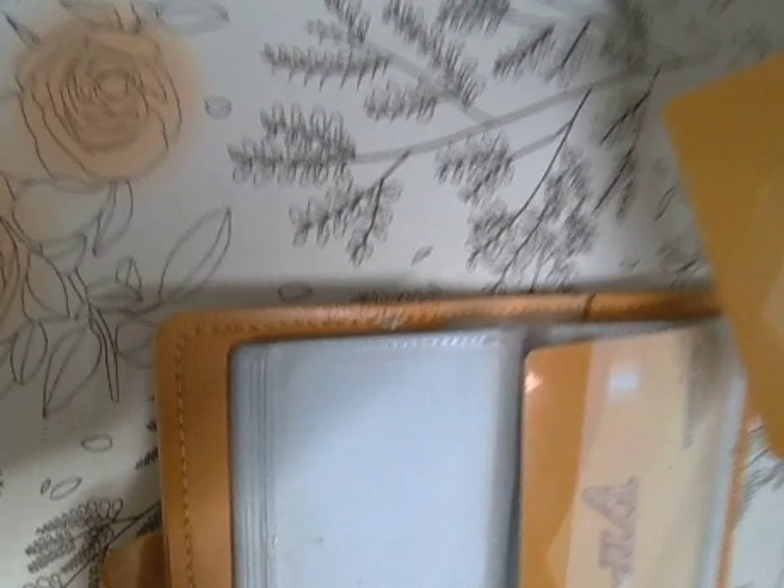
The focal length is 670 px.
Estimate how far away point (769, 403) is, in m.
0.15
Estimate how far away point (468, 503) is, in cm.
14.6
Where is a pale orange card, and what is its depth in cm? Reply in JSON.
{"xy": [759, 136], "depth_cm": 12.2}
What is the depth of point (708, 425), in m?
0.17
